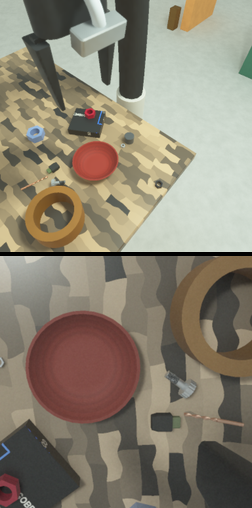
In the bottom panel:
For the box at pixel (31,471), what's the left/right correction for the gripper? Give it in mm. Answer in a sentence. Laterally, the box at pixel (31,471) lies away from the gripper tips by 52 mm to the left.
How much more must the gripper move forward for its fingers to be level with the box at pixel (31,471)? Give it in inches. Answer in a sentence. The axial distance from the jaws to the box at pixel (31,471) is 8.6 in.
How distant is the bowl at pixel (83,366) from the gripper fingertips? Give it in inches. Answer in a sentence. The bowl at pixel (83,366) sits 9.2 in from the gripper's fingertips.
